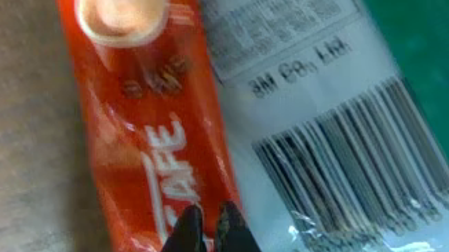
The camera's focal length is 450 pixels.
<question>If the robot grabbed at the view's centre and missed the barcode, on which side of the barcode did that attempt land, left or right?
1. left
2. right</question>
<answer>1</answer>
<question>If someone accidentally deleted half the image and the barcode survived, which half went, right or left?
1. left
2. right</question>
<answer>1</answer>
